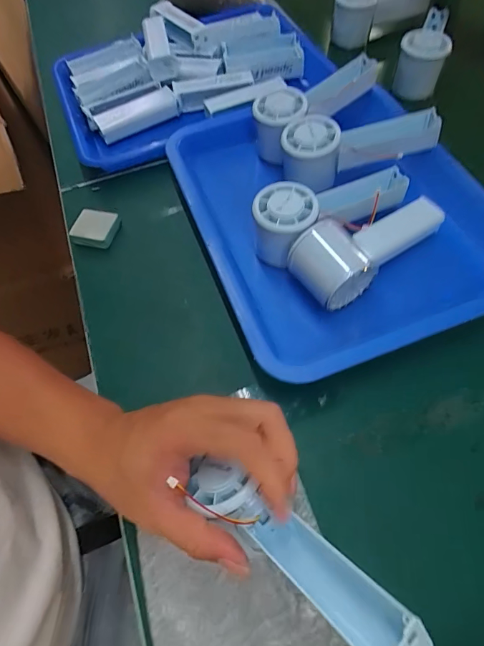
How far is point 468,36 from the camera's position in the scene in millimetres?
919

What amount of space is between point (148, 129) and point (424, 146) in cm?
31.9

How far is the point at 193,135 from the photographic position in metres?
0.461

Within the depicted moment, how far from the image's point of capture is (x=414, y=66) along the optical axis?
50.0 cm

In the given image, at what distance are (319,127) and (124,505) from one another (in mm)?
365

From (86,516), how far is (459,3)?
1.141 meters

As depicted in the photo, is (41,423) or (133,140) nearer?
(41,423)

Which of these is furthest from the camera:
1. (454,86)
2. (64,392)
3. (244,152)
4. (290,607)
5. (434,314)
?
(454,86)

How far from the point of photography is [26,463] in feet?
1.193

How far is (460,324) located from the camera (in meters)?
0.321

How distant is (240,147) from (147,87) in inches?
6.34

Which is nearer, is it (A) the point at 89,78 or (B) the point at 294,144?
(B) the point at 294,144

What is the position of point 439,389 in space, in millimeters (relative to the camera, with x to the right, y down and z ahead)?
(153, 52, 314)

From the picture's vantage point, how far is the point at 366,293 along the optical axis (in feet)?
1.164

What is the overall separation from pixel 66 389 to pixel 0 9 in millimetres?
612

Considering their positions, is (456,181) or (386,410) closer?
(386,410)

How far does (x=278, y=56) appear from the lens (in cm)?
51.7

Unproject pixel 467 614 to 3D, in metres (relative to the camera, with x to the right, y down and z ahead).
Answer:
(0.147, 0.190, 0.263)

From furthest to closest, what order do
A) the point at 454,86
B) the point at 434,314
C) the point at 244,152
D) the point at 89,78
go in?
the point at 454,86
the point at 89,78
the point at 244,152
the point at 434,314

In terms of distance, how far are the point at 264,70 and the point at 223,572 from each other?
1.825ft

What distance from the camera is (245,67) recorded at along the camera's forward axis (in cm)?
51.6

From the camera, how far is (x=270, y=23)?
21.64 inches

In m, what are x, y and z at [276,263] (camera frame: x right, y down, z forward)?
(0.032, -0.057, 0.383)
